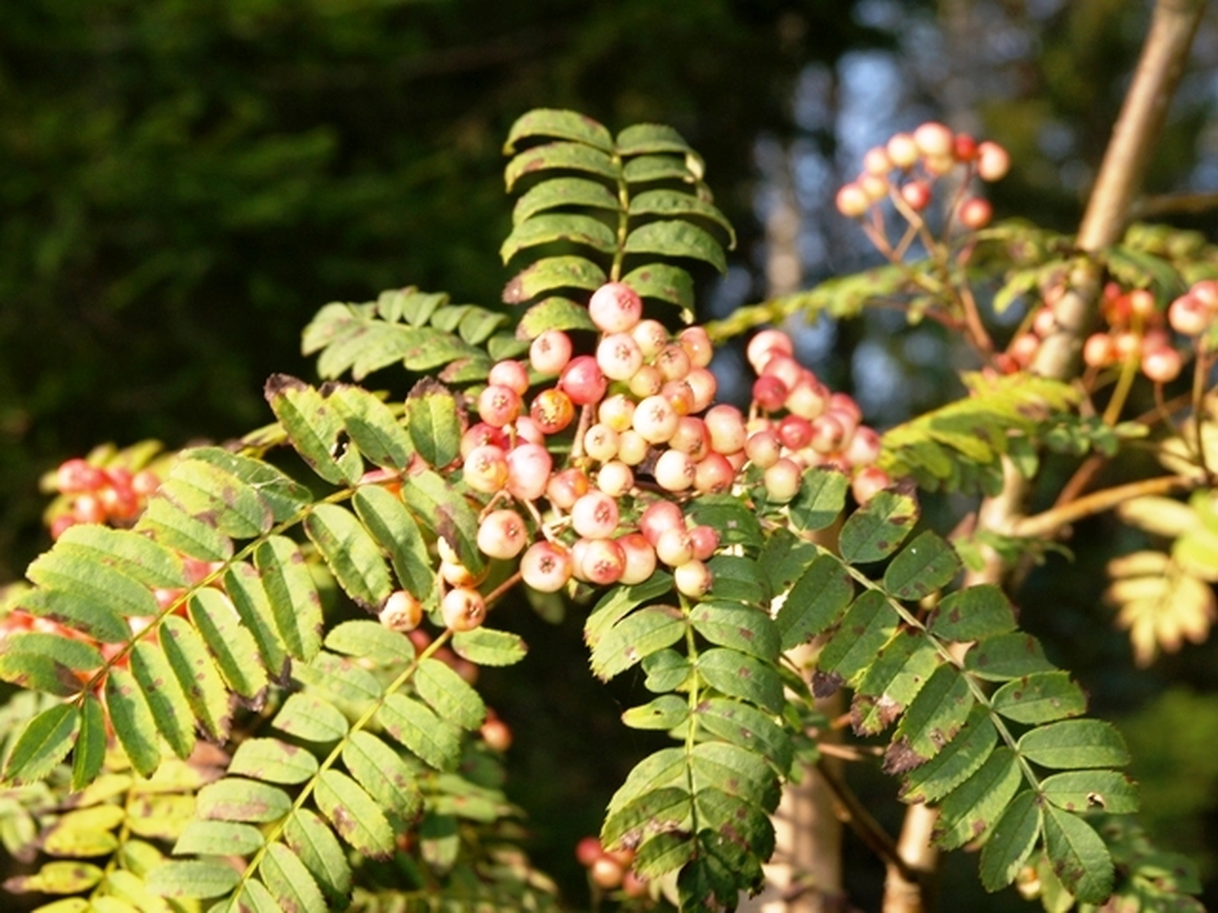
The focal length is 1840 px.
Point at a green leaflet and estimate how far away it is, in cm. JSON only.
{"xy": [164, 697], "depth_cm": 30.6}
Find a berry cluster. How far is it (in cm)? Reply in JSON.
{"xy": [634, 453], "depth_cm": 32.3}
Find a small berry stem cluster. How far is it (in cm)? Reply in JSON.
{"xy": [923, 175], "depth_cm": 51.4}
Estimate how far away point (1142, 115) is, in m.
0.477
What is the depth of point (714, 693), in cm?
31.0
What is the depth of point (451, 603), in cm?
33.2
